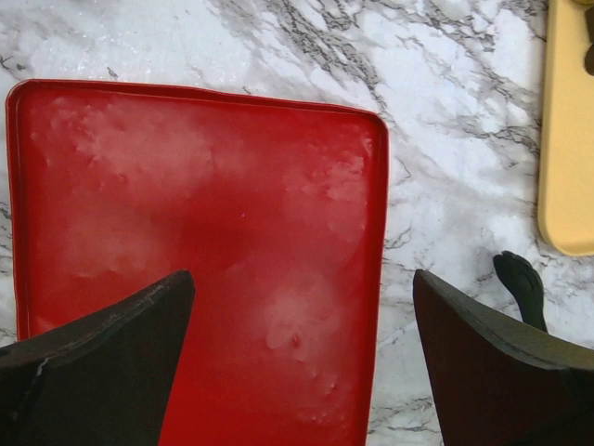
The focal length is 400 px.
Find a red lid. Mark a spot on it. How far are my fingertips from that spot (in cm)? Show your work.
Where the fingertips would meet: pixel (301, 279), depth ≈ 14.9 cm
Red lid: pixel (202, 214), depth ≈ 23.1 cm
Forward = object depth - fingertip depth = 23.1 - 14.9 = 8.2 cm
Right of the fingertips ≈ -6.1 cm
Down from the fingertips ≈ -2.7 cm
Total distance = √(forward² + right² + down²) = √(8.2² + (-6.1)² + (-2.7)²) = 10.6 cm
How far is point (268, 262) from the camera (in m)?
0.247
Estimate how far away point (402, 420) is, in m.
0.295
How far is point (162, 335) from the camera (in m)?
0.120
